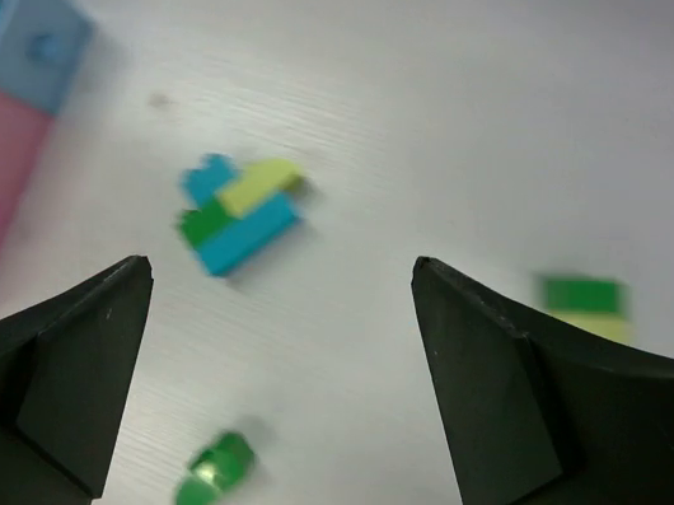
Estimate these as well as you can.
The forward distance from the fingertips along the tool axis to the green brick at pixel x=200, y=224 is 9.7 centimeters.
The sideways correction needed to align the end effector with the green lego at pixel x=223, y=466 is 3.1 centimeters to the left.
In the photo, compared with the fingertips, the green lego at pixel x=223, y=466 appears lower.
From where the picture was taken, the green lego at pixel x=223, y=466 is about 27.2 centimeters away.
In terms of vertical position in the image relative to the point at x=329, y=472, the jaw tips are further up.
